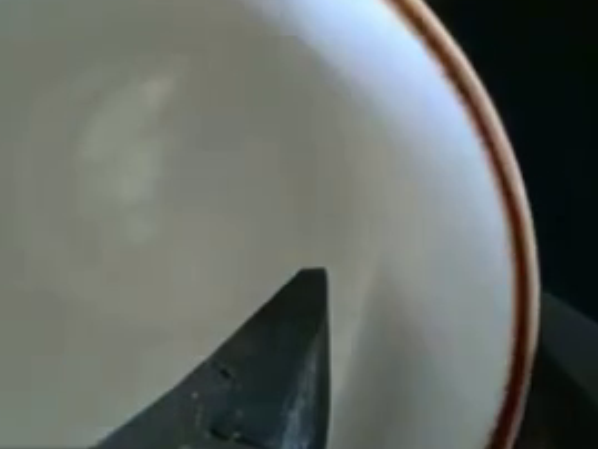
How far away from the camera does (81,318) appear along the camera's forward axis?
0.132 metres

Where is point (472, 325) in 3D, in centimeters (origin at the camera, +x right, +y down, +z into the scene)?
(2.0, 1.2, 8.3)

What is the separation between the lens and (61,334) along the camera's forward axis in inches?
5.17

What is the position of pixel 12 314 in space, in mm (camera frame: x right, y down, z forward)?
(-51, 16, 130)

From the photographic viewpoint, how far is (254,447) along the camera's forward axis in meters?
0.060

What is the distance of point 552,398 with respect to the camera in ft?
0.241

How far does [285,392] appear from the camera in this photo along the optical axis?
2.74 inches

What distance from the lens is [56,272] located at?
0.132m

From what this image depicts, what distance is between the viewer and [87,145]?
128 mm

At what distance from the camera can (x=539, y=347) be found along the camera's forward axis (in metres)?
0.080

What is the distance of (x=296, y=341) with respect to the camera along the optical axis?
8.1 cm

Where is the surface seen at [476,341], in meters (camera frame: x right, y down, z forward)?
(0.020, 0.013, 0.082)
